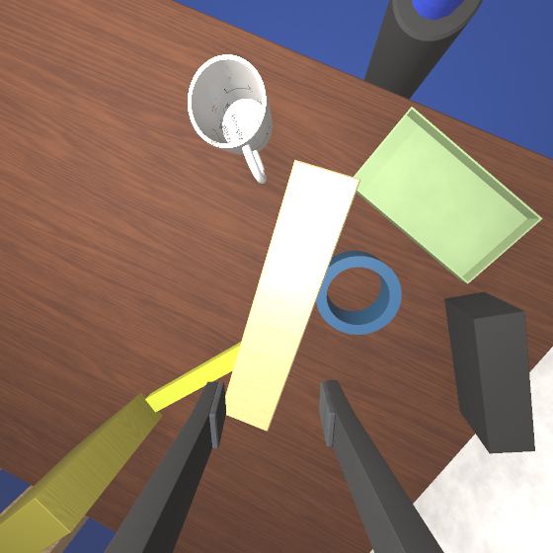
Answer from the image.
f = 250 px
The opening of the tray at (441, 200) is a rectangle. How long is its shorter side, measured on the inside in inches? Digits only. 4
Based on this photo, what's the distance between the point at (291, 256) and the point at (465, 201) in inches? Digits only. 12
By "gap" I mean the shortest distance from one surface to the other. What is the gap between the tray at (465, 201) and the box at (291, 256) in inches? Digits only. 1
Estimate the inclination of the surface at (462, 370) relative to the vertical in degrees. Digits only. 0
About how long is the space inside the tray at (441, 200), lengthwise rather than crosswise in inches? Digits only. 8
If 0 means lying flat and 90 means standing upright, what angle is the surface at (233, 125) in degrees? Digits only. 0
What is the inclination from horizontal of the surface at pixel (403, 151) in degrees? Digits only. 0
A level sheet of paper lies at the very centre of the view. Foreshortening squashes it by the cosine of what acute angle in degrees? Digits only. 17
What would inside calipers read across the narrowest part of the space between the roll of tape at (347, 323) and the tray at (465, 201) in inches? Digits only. 2
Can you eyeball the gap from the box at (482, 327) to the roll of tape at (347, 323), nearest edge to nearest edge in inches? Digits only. 3
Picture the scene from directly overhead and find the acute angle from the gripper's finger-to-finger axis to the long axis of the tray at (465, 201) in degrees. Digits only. 39
